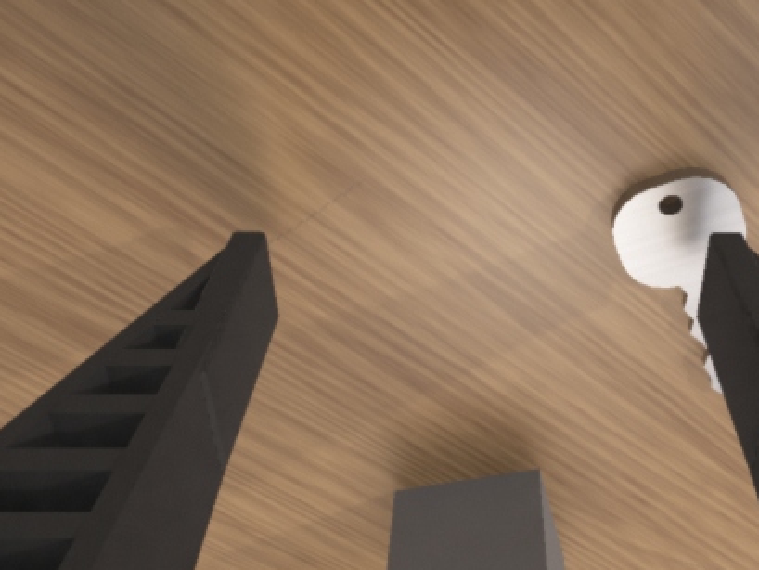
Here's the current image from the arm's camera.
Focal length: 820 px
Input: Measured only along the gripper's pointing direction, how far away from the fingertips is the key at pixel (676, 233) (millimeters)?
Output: ~9 millimeters
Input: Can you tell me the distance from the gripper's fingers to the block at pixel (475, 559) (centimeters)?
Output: ~6.2 centimeters
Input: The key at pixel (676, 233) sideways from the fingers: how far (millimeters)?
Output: 30 millimeters right
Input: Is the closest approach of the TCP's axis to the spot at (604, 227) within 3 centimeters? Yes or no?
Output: yes
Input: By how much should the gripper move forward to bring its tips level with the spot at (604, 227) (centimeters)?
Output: ~1.2 centimeters
